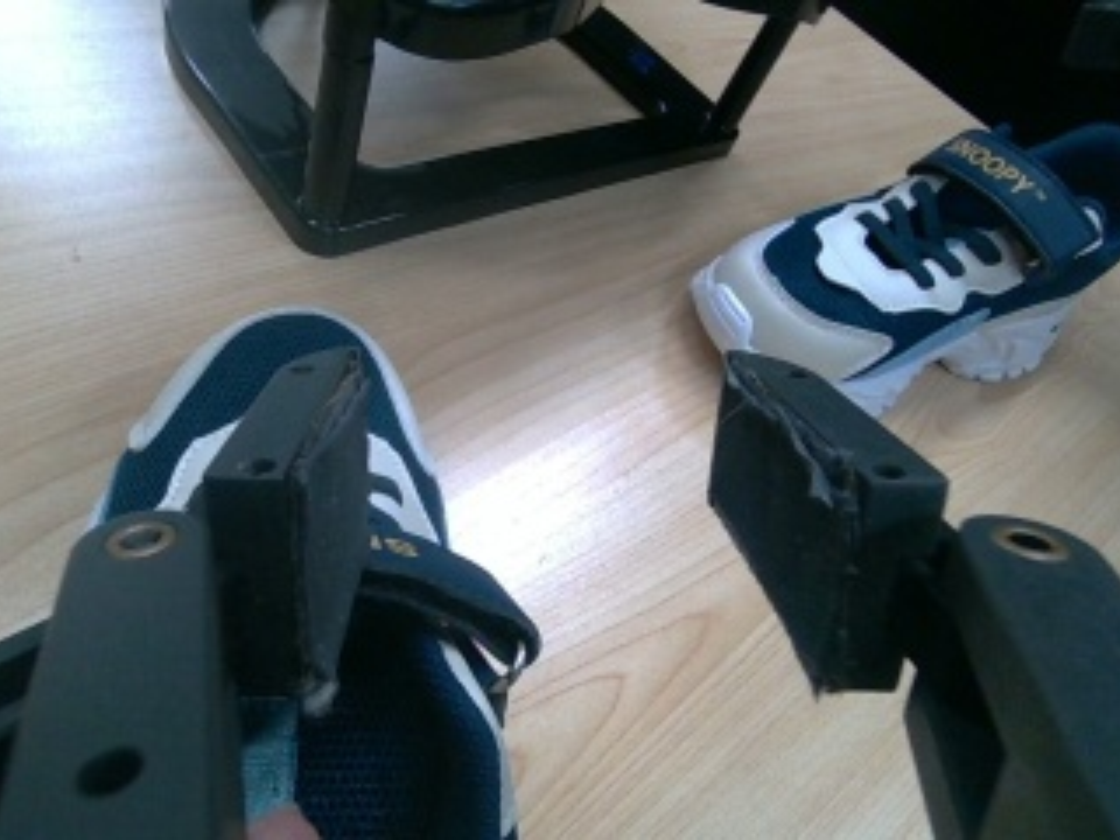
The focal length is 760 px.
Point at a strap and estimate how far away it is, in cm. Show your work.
Pixel: (985, 166)
Edge pixels: (946, 145), (1088, 247)
Size in the image = sqrt((1088 - 946)^2 + (247 - 145)^2) = 175 px
Real size: about 7.0 cm
Depth = focal length * real size / size in the image = 760 * 7.0 / 175 = 30.4 cm
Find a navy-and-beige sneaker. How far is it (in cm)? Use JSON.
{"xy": [929, 271], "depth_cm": 29.4}
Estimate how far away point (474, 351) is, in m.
0.280
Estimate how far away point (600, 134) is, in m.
0.371
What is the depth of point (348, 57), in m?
0.232
